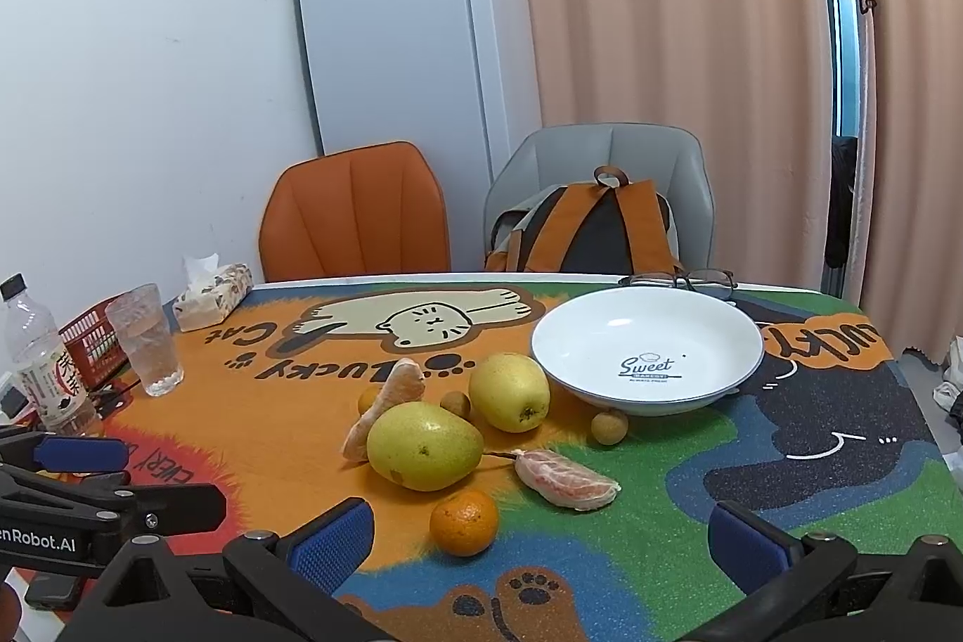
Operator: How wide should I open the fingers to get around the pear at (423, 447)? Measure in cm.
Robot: 7.4 centimeters
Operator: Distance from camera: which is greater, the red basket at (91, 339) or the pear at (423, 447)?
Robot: the red basket
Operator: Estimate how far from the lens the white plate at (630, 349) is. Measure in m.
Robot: 0.495 meters
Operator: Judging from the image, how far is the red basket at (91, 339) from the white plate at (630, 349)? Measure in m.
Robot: 0.720 meters
